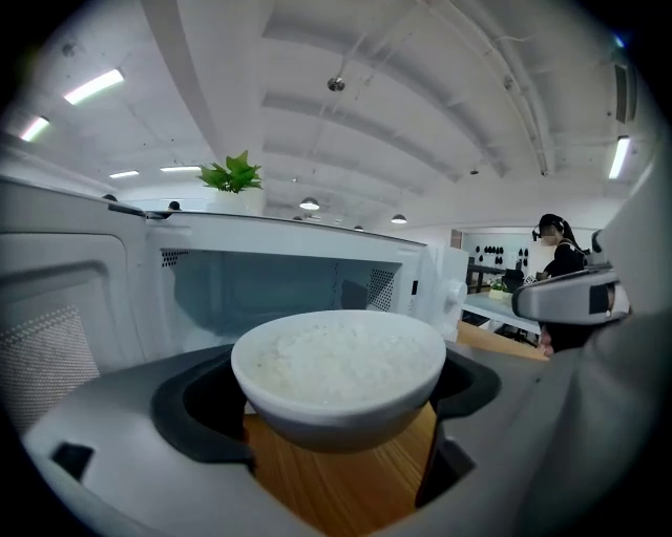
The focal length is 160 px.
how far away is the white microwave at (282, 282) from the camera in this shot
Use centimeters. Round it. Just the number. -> 40
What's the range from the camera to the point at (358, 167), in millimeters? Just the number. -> 3922
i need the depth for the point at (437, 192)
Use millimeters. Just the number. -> 4401
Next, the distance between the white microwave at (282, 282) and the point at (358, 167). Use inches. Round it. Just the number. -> 181
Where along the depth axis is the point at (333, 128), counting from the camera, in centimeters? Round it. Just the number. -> 266
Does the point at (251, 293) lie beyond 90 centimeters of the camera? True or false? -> False
